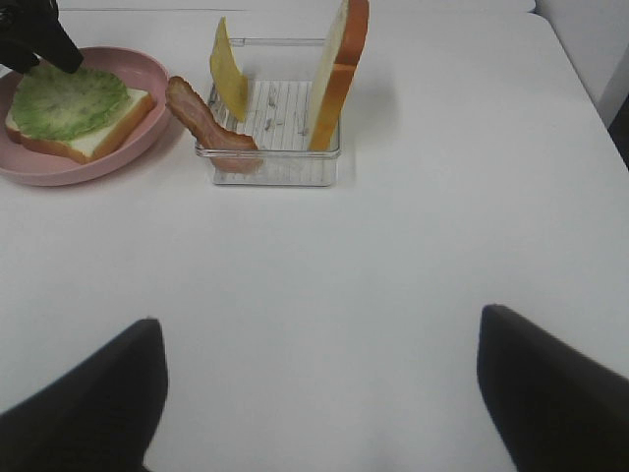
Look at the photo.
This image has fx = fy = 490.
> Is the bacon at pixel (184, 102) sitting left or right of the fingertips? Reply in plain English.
To grasp the bacon at pixel (184, 102), the jaws have to slide left.
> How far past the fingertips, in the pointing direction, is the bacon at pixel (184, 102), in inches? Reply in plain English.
Moving straight along its axis, the tool tip reaches the level of the bacon at pixel (184, 102) after 13.4 inches.
